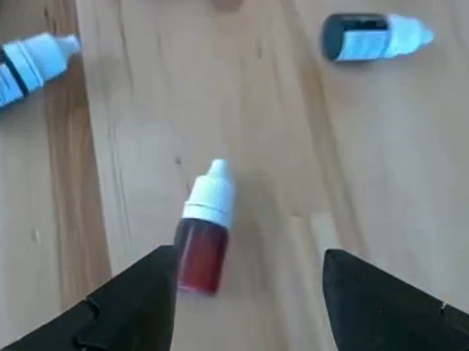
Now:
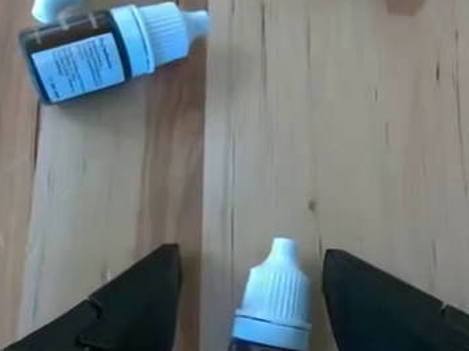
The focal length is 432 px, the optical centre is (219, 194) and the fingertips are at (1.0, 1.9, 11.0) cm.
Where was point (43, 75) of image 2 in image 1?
out of view
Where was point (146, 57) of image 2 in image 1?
[35, 76]
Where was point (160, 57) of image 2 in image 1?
[45, 75]
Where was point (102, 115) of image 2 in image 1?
[11, 122]
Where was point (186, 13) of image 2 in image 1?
[60, 40]
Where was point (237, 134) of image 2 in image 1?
[115, 120]
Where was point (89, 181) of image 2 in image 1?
[11, 172]
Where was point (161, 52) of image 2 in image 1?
[45, 71]
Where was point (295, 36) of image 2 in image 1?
[149, 40]
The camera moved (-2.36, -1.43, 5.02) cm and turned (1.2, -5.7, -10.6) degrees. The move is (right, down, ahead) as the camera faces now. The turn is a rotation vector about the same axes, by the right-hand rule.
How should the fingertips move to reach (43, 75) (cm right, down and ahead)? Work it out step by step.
Match in image 1: out of view, so can't triangulate
Estimated depth ~ 10.6 cm
Right of the camera = (x - centre x) * depth / focal length = (43 - 219) * 10.6 / 432 = -4.3 cm
Down from the camera = (y - centre y) * depth / focal length = (75 - 194) * 10.6 / 432 = -2.9 cm
Offset = (right, down, depth) - fingertips = (-4.3, -2.9, 10.6) - (1.0, 1.9, 11.0) = (-5.3, -4.8, -0.4) cm
Between the fingers? no
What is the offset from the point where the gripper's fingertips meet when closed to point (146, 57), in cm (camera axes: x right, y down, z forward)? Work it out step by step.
Match in image 1: (35, 76)
Lens distortion: small
Corrected for the turn = (35, 76) rotated by (-1.2, 5.7, 10.6) degrees = (107, 63)
Disparity in x = 107 - 146 = -39 px
Pixels from centre = 107 - 219 = -112 px
Depth = (focal length * move right - pixels from centre * move ahead) / disparity = (432 * (-2.36) - (-112) * 5.02) / (-39) = (-1019.52 - (-562.24)) / (-39) = -457.28 / (-39) = 11.7 cm
Right of the camera = (x - centre x) * depth / focal length = (146 - 219) * 11.7 / 432 = -2.0 cm
Down from the camera = (y - centre y) * depth / focal length = (57 - 194) * 11.7 / 432 = -3.7 cm
Offset = (right, down, depth) - fingertips = (-2.0, -3.7, 11.7) - (1.0, 1.9, 11.0) = (-3.0, -5.6, 0.7) cm
Between the fingers? no
